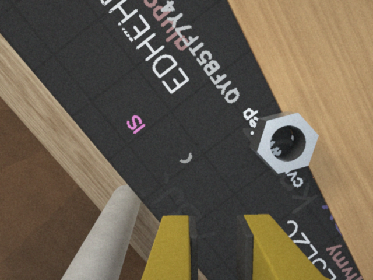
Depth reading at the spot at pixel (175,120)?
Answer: 0.142 metres
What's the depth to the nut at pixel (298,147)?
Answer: 0.138 metres
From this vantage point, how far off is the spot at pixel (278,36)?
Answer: 0.137 metres
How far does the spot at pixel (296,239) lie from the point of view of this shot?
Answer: 0.155 metres
